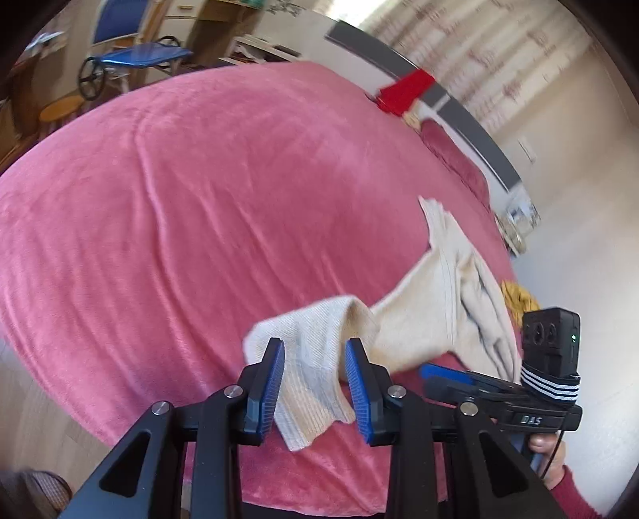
Between the spot at 441,171 and the spot at 247,259, the more distant from the lens is the spot at 441,171.
The distance separating the spot at 361,356 and the spot at 298,389 is roughly 13.3 cm.
The camera is separated from the spot at 356,252 by 35.2 cm.
Of the spot at 361,356 and the spot at 298,389, the camera is farther from the spot at 298,389.
Looking through the camera, the spot at 524,276 is about 155.0 cm away.
The distance separating the spot at 247,259 and the spot at 356,252 is roughly 16.3 cm.
